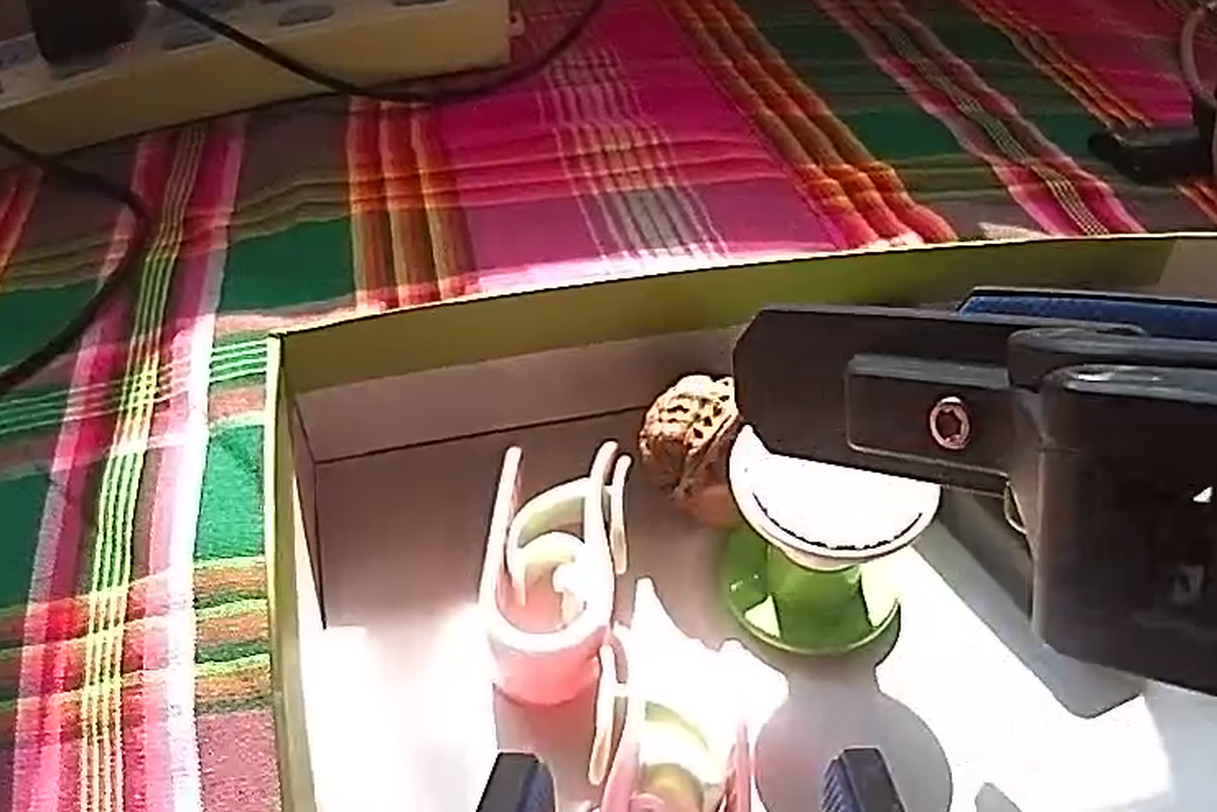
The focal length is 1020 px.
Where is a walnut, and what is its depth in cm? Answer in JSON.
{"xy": [687, 435], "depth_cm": 18.0}
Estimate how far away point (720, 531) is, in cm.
19.5
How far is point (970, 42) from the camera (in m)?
0.38
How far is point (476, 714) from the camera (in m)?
0.17
